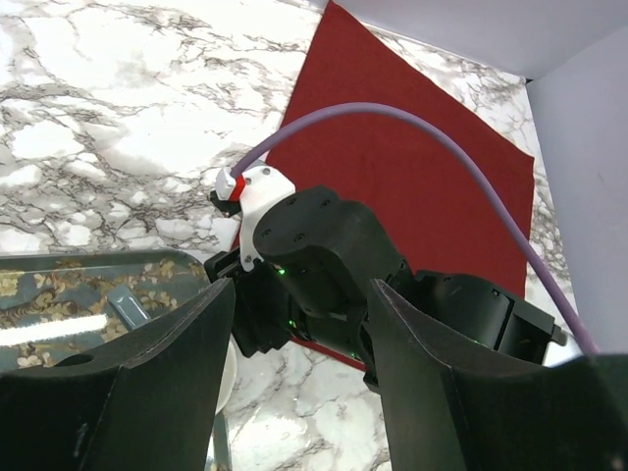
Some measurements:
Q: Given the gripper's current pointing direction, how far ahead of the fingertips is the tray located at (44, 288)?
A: 10.5 centimeters
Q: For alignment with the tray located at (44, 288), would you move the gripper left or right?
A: Left
